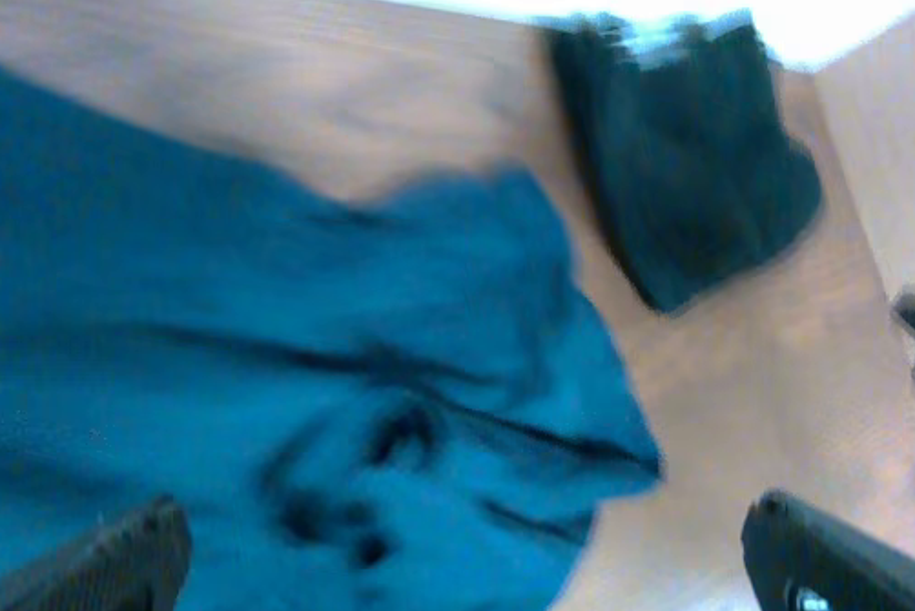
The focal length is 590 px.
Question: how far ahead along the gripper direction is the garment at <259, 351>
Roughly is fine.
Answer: Around 217 millimeters

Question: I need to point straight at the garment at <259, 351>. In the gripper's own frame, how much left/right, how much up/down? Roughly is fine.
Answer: Left 118 millimeters, down 92 millimeters

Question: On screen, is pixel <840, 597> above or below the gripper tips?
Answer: Below

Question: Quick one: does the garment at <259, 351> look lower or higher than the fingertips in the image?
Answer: Higher

